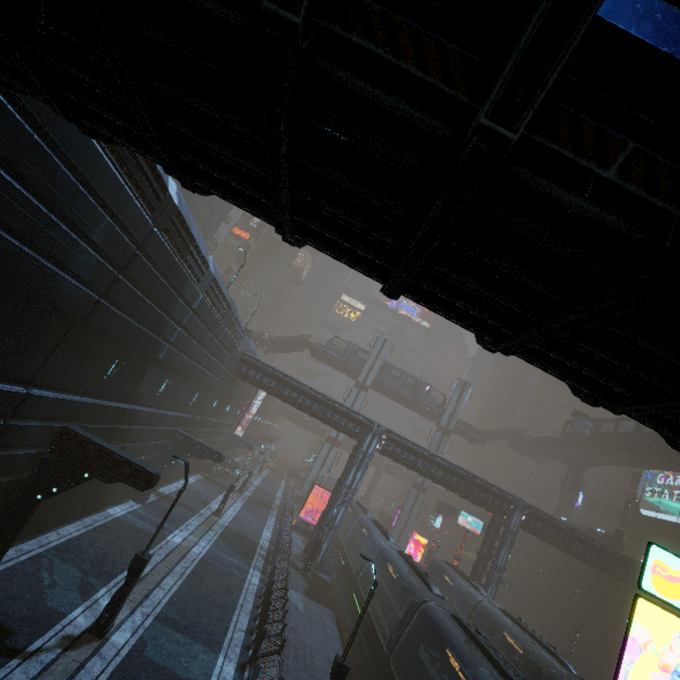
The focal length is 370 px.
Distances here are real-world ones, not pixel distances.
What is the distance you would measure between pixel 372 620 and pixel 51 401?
55.9ft

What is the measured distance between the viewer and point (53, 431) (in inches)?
486

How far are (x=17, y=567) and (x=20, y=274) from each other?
11.0 metres

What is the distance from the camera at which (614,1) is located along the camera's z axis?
186 centimetres

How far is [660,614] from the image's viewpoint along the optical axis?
3.77 meters

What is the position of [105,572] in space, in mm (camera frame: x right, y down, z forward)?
(-9468, 9401, 14878)

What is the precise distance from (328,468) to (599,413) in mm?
51994

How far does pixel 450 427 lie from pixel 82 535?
4788 centimetres

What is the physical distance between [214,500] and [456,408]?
37517 mm

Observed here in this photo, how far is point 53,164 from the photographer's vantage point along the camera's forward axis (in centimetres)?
795

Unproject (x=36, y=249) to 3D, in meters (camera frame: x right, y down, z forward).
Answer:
(-6.97, -2.06, 8.66)

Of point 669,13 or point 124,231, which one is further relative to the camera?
point 124,231

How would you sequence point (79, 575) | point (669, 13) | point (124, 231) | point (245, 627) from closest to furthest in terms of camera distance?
point (669, 13) < point (124, 231) < point (79, 575) < point (245, 627)

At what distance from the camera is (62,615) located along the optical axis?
1164 cm

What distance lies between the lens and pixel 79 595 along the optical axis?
12883 mm

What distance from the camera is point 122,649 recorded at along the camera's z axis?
11.5 meters

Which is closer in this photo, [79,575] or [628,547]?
[79,575]

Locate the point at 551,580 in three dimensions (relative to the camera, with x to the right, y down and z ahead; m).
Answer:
(23.35, 26.50, 39.77)

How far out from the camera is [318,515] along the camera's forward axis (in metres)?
56.4

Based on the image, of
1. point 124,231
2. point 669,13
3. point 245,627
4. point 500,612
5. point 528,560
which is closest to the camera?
point 669,13

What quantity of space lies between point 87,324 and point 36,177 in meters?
5.15

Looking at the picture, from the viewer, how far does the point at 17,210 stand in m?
7.72
